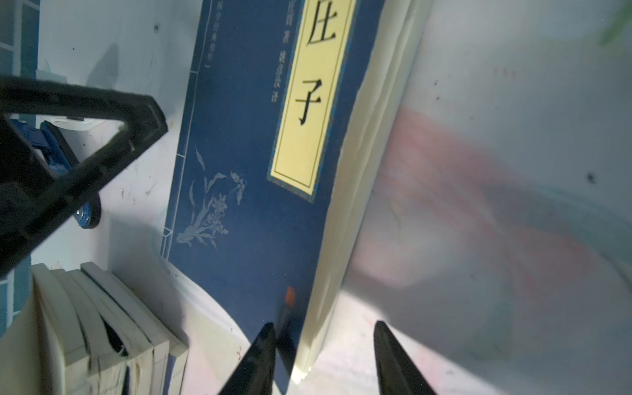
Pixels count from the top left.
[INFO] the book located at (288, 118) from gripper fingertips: 8.9 cm.
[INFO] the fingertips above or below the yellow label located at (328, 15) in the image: Below.
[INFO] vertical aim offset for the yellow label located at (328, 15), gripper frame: Up by 11.1 cm.
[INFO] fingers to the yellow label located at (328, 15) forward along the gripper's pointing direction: 5.3 cm.
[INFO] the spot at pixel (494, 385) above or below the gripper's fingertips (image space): Below.
